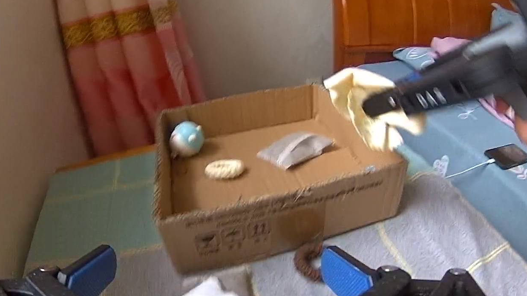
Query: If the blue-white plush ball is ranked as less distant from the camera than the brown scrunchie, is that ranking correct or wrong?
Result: wrong
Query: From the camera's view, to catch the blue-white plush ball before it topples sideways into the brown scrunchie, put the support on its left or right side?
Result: right
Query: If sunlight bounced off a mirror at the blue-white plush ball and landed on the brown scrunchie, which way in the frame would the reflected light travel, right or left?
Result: right
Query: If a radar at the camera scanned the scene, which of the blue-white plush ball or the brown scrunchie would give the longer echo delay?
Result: the blue-white plush ball
